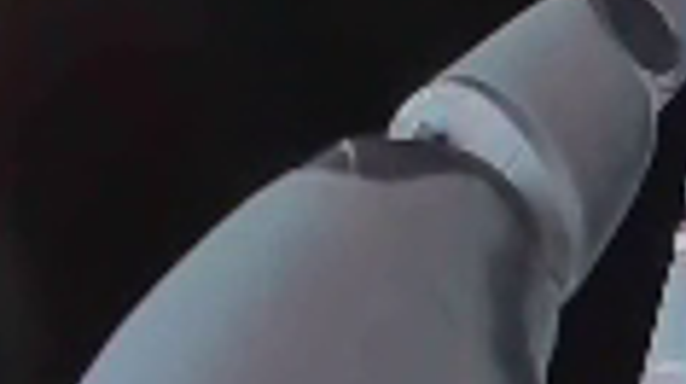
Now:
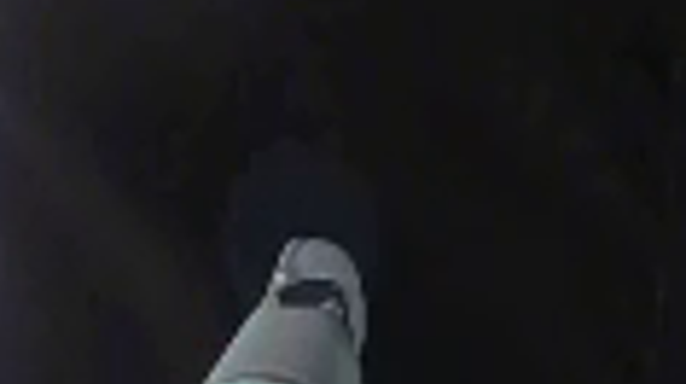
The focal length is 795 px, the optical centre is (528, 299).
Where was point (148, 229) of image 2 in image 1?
[14, 243]
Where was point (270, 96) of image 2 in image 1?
[168, 166]
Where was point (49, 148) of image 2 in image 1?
out of view
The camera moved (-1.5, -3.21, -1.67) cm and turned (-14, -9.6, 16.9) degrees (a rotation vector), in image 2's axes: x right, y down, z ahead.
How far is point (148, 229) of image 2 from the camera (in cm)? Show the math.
In image 1: (14, 243)
Lens distortion: too large to triangulate
Depth ≈ 86.0 cm
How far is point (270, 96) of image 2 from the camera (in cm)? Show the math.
In image 1: (168, 166)
Lens distortion: too large to triangulate
Depth ≈ 80.1 cm
